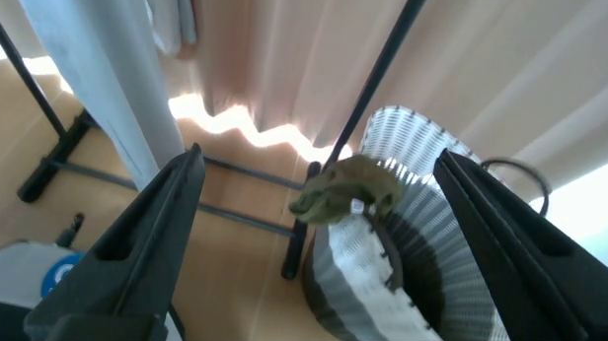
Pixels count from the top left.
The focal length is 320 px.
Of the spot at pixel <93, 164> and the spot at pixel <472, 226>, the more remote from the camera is the spot at pixel <93, 164>.
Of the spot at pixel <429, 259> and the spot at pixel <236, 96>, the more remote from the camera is the spot at pixel <236, 96>.
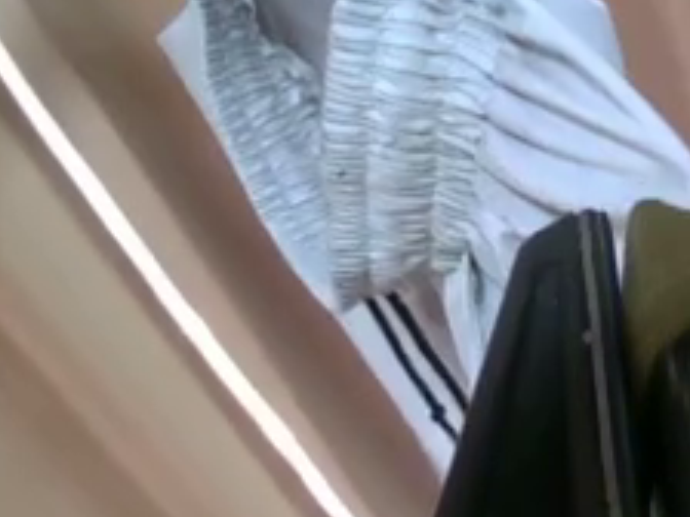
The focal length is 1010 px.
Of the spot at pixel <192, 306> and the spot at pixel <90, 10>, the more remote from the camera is the spot at pixel <192, 306>.
